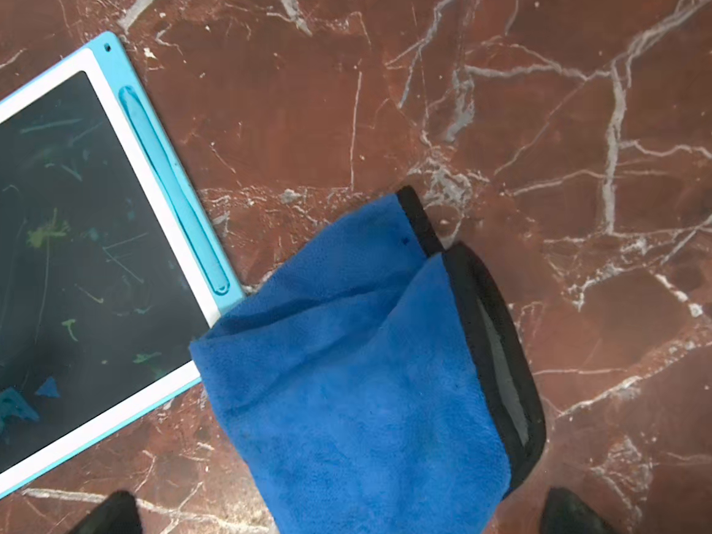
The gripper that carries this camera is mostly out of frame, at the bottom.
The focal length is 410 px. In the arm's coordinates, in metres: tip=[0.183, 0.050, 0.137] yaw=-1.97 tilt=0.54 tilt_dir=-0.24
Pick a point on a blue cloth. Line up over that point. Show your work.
Blue cloth: at (337, 366)
Spot straight below the gripper: (361, 409)
Offset right in the image ≈ -0.011 m
Offset up in the image ≈ 0.018 m
Image right, in the arm's axes = (cos(yaw), sin(yaw)) = (cos(-1.97), sin(-1.97)) = (-0.389, -0.921)
Image up, in the arm's axes = (-sin(yaw), cos(yaw)) = (0.921, -0.389)
Move = offset right * image right + offset up * image up = -0.011 * (-0.389, -0.921) + 0.018 * (0.921, -0.389) = (0.021, 0.003) m
New position = tip + move = (0.183, 0.050) + (0.021, 0.003) = (0.204, 0.053) m
Distance to move = sqrt(0.021^2 + 0.003^2) = 0.021 m
Lined up before the move (within 0.02 m)? 0.021 >= 0.02, so no
